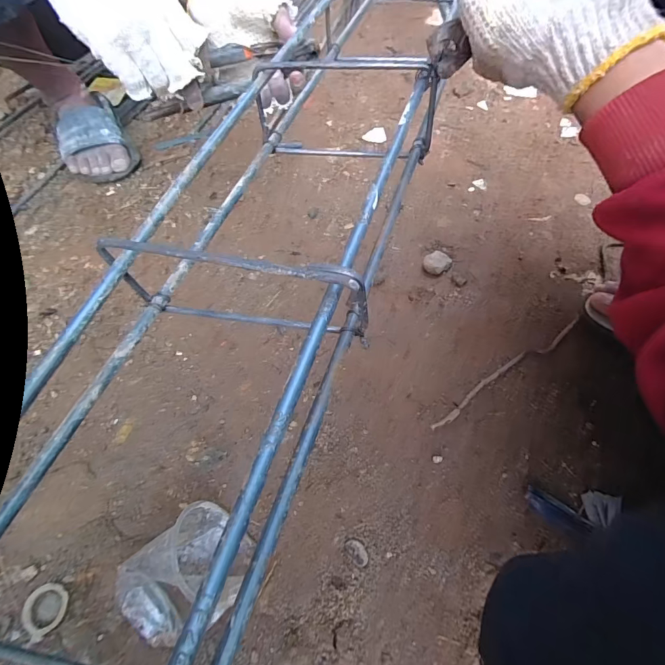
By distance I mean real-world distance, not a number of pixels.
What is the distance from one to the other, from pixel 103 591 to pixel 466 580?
0.320 meters

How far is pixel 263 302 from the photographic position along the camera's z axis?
0.522 metres

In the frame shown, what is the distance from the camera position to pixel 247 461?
404 millimetres

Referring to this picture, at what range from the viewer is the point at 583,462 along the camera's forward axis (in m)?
0.391

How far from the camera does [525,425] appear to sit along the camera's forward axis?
41.2cm

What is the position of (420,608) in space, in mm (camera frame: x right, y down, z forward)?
(75, 235, 331)

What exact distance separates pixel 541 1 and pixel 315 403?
259 mm

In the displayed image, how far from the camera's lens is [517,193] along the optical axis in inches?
24.03

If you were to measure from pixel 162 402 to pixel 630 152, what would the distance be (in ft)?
1.517

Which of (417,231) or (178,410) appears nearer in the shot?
(178,410)

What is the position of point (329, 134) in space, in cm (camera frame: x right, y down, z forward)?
(-0.6, -37.0, 72.5)

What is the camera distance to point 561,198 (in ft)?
1.943

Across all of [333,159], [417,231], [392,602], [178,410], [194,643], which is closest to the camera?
[194,643]

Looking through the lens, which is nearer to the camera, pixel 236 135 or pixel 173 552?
pixel 173 552

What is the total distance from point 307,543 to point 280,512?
22.2 cm

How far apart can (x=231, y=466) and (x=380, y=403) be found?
6.75 inches

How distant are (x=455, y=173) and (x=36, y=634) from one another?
2.472ft

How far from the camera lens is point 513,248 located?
1.795ft

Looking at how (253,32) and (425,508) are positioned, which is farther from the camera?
(253,32)

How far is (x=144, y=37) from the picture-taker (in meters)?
0.361

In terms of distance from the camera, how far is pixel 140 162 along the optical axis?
67.1cm

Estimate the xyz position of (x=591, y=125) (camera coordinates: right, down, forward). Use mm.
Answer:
(154, -123, 231)

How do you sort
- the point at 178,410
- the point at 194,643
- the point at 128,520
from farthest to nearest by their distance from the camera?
the point at 178,410
the point at 128,520
the point at 194,643
